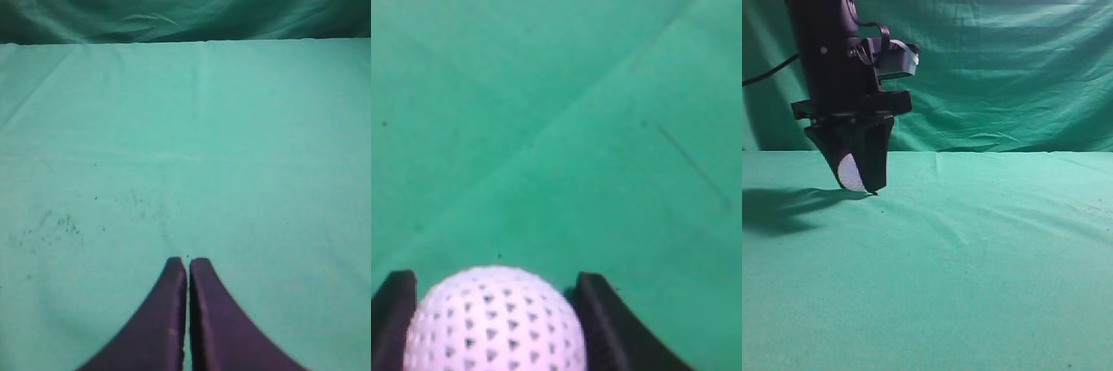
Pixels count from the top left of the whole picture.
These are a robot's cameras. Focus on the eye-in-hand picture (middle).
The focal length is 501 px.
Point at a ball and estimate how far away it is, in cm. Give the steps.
Pixel: (495, 358)
Endpoints: (404, 355), (586, 355)
Size in the image = 586 - 404 = 182 px
True size ≈ 3.5 cm
Distance = focal length × true size / size in the image = 501 × 3.5 / 182 = 9.6 cm
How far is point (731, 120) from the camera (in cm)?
11.7
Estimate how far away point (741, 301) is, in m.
0.122
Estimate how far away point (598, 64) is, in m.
0.115
